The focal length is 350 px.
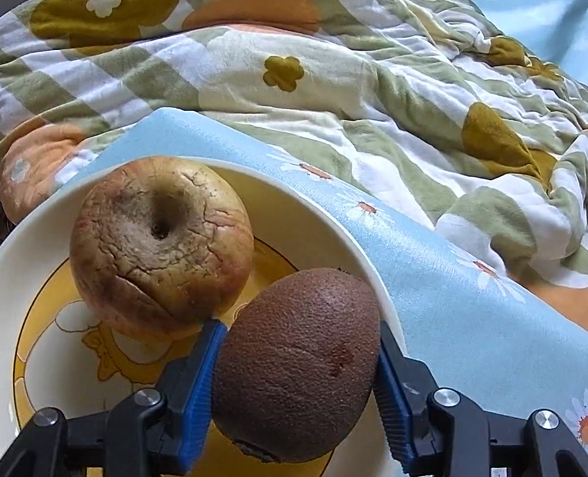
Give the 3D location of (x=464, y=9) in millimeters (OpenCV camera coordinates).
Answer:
(475, -642, 748)

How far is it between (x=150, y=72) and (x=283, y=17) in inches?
10.98

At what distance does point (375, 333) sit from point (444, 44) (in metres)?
0.81

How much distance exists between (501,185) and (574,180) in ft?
0.60

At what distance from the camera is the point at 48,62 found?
50.6 centimetres

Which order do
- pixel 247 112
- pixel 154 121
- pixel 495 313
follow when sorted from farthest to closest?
pixel 247 112
pixel 154 121
pixel 495 313

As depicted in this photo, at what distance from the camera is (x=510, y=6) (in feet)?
2.77

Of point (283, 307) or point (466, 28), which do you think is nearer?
point (283, 307)

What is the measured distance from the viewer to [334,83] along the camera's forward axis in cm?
51.0

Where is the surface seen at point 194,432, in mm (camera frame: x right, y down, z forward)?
(-24, 47, 74)

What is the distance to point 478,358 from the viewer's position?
0.15m

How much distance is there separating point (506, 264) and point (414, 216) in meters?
0.12

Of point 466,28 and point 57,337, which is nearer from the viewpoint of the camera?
point 57,337

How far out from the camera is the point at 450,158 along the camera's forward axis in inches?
19.19

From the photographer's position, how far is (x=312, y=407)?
8.5 centimetres

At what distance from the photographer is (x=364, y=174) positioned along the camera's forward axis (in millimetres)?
410

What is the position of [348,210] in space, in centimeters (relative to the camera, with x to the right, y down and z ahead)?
(3.1, -1.6, 19.9)

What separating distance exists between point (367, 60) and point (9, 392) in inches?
23.49

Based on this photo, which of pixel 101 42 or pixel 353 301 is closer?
pixel 353 301

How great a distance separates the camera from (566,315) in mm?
329

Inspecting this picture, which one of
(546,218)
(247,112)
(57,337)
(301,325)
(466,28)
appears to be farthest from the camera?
(466,28)

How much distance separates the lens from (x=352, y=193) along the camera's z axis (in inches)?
8.60

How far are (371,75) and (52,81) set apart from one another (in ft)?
1.86
